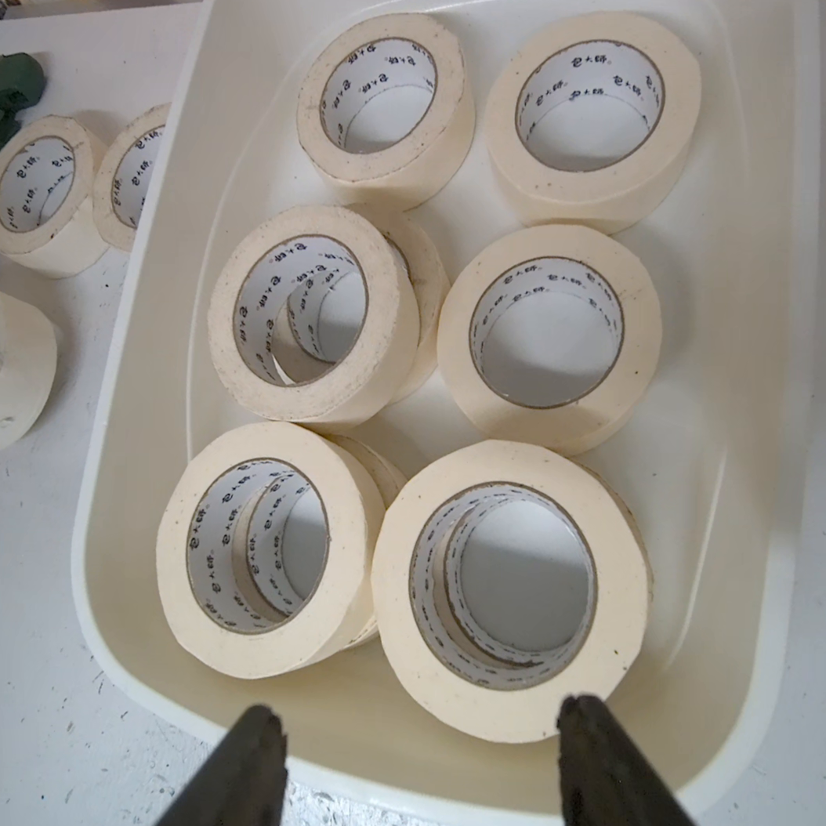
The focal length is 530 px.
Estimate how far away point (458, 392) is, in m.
0.290
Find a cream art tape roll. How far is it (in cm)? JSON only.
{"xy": [591, 108], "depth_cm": 33.9}
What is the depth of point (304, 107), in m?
0.359
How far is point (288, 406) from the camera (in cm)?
27.5
